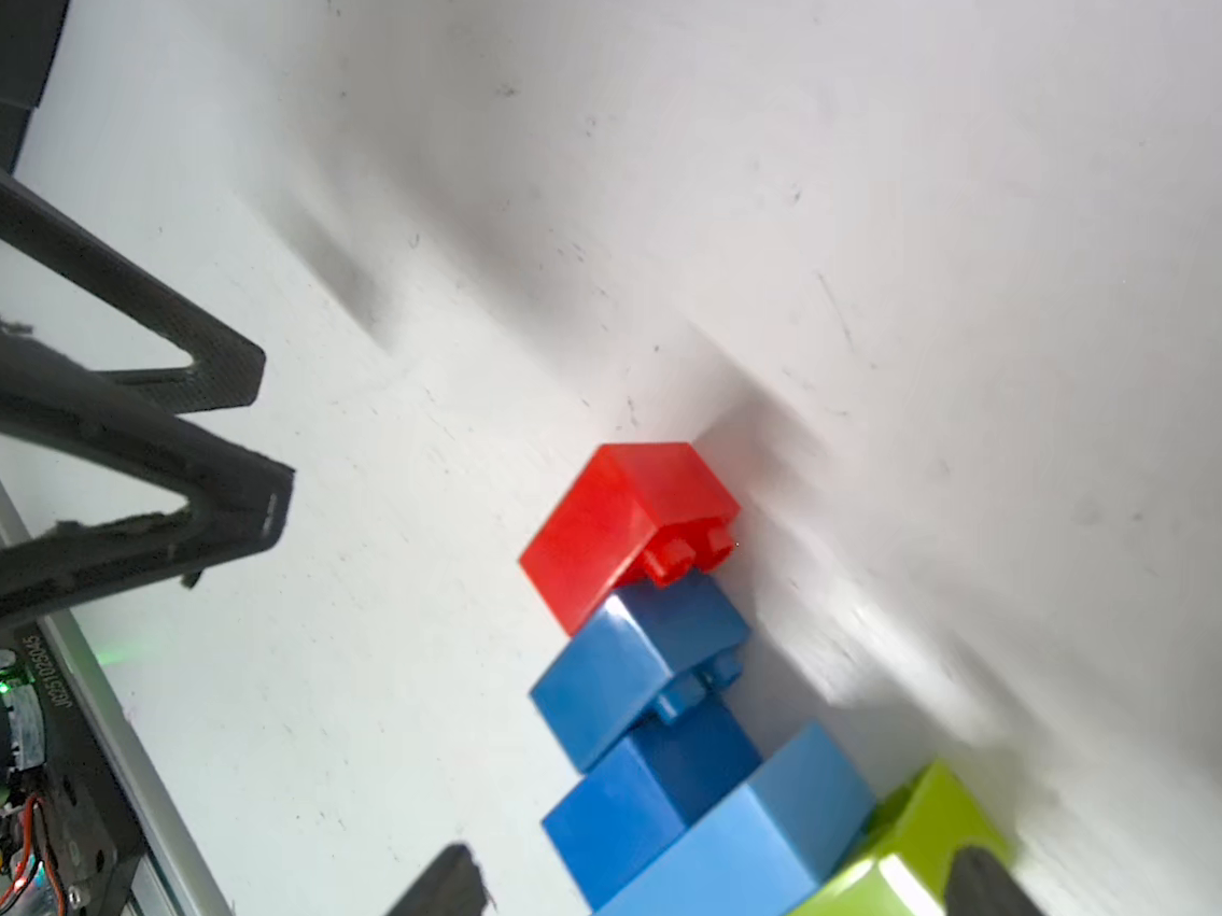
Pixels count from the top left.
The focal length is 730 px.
[request] How much length does the red plastic brick at pixel <642, 520> have?
[reply] I make the red plastic brick at pixel <642, 520> about 42 millimeters.
[request] Compared to 13 millimeters, is the red plastic brick at pixel <642, 520> wider? Return a boolean.
[reply] True
[request] Looking at this photo, what's the depth of the light blue plastic brick at pixel <756, 856>?
[reply] Its depth is about 123 millimeters.
[request] Measure how far the red plastic brick at pixel <642, 520> and the light blue plastic brick at pixel <756, 856> are from each other.
[reply] About 57 millimeters.
[request] Could you estimate how far the red plastic brick at pixel <642, 520> is from the camera?
[reply] 129 millimeters.
